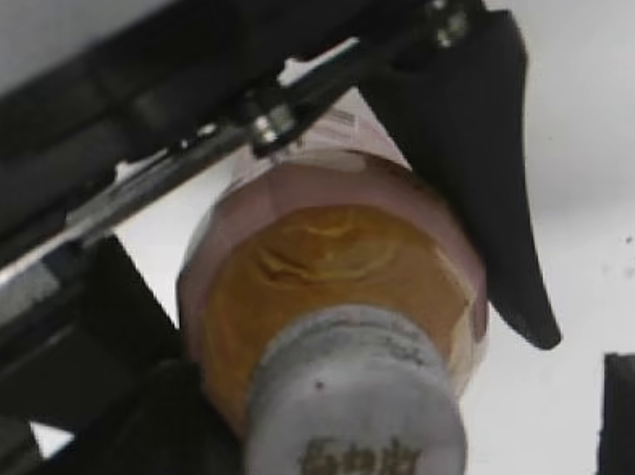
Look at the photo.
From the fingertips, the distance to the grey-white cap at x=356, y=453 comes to 2.3 cm.
